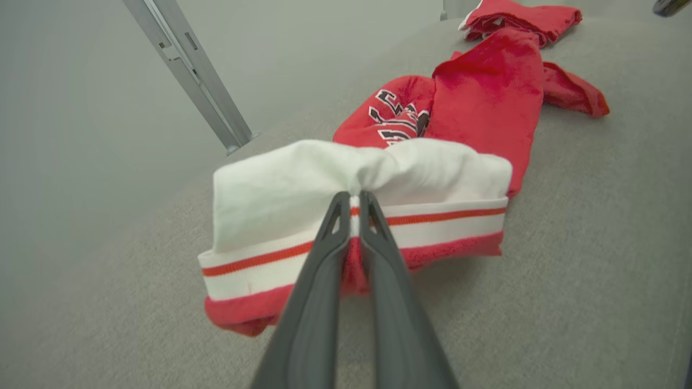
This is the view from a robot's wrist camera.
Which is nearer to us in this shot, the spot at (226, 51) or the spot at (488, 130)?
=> For the spot at (226, 51) versus the spot at (488, 130), closer to the camera is the spot at (488, 130).
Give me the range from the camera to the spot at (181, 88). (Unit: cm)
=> The spot at (181, 88) sits 57.1 centimetres from the camera.
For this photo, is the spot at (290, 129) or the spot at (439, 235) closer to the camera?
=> Out of the spot at (290, 129) and the spot at (439, 235), closest to the camera is the spot at (439, 235).
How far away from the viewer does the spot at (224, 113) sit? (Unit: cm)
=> Measured from the camera, the spot at (224, 113) is 65.0 centimetres away.
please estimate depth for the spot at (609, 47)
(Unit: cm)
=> The spot at (609, 47) is at a depth of 34.8 centimetres.
